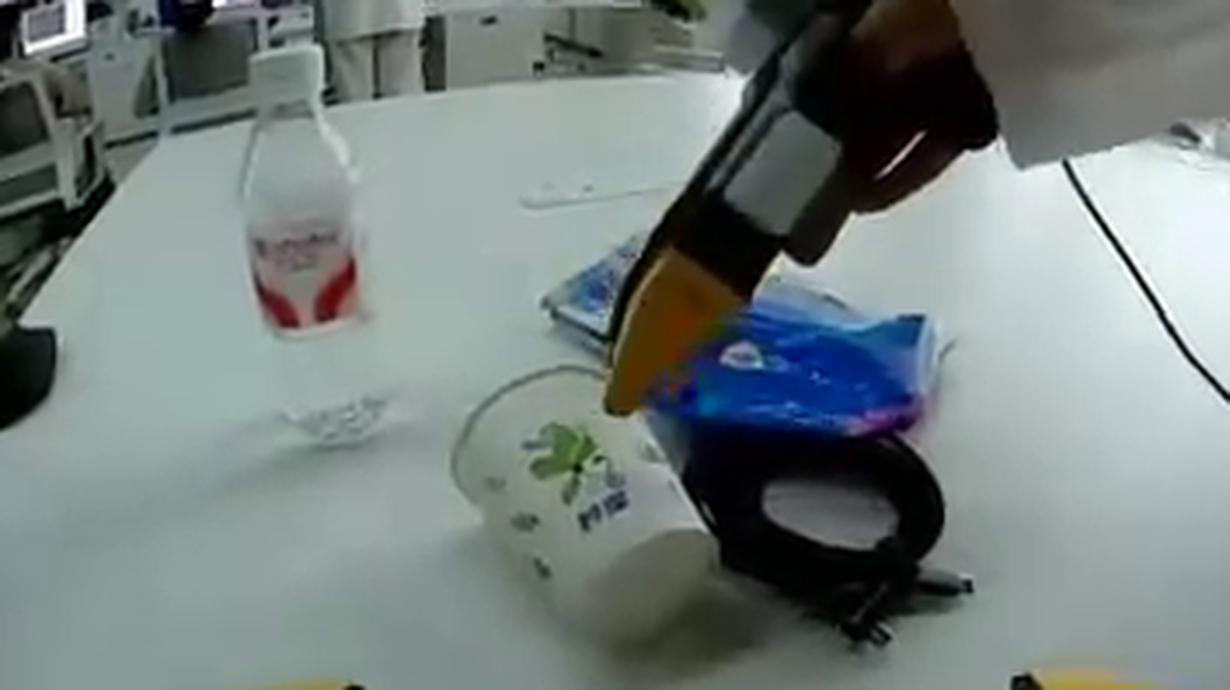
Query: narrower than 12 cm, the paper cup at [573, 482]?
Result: Yes
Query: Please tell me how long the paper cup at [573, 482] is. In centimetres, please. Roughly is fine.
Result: Estimated 10 cm.
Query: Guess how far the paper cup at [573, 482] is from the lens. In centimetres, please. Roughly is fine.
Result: Close to 22 cm.
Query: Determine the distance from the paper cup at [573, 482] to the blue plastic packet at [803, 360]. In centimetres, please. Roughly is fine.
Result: Roughly 15 cm.
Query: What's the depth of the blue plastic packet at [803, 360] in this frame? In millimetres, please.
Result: Maybe 339 mm.
